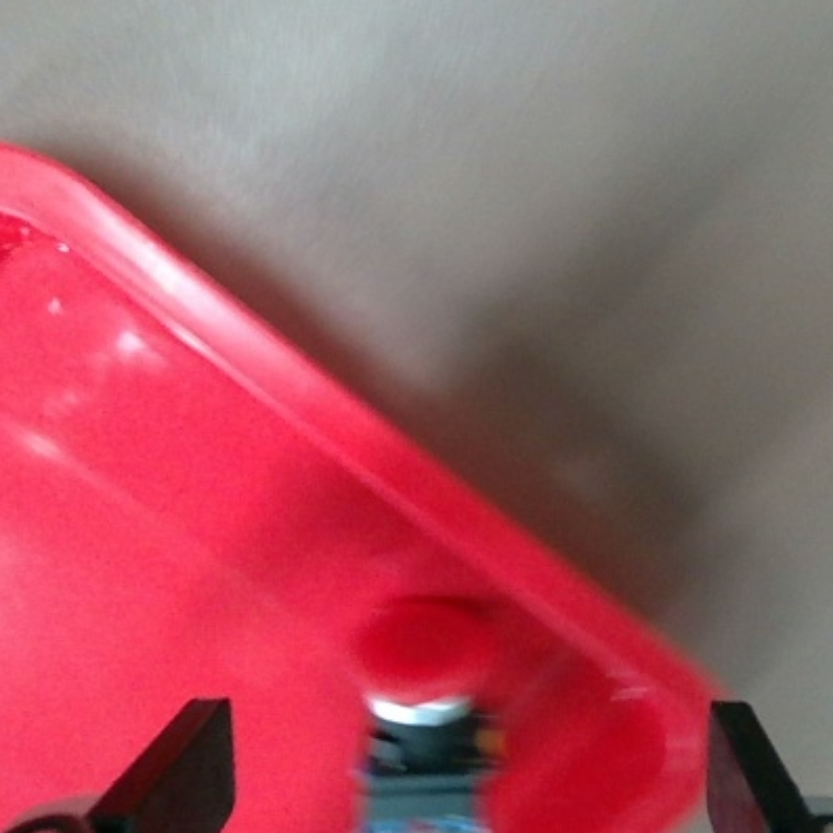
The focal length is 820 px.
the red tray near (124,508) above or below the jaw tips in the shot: above
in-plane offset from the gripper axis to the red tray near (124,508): left 10cm, up 3cm
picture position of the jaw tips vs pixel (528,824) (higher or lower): higher
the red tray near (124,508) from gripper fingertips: 12cm
